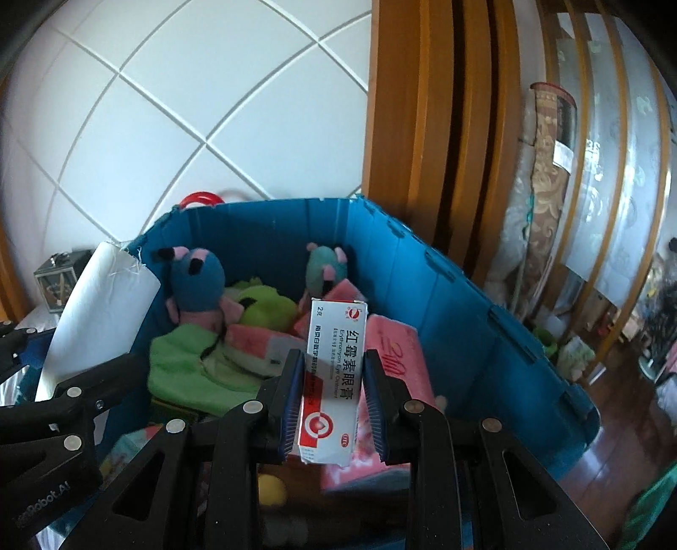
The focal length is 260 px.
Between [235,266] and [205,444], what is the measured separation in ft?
1.53

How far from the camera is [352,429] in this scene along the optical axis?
0.349 feet

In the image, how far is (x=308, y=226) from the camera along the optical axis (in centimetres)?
48.7

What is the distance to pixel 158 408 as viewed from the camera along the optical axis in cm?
19.6

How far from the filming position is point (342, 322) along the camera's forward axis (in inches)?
4.75

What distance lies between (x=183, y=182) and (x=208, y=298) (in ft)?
1.56

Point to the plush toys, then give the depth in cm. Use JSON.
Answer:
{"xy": [197, 281], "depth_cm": 32.1}

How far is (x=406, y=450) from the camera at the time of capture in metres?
0.06

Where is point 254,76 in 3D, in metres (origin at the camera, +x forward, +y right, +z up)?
(0.464, -0.202, 0.504)

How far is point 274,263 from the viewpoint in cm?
50.6

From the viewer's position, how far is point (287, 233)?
1.594 ft

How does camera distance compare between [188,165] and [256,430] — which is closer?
[256,430]

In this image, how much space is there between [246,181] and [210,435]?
0.66 meters

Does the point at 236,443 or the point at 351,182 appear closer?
the point at 236,443

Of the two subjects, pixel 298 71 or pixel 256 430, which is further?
pixel 298 71

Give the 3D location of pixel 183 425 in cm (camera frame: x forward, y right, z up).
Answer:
(6.2, -4.9, -4.5)

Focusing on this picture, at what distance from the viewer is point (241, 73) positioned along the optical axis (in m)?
0.45
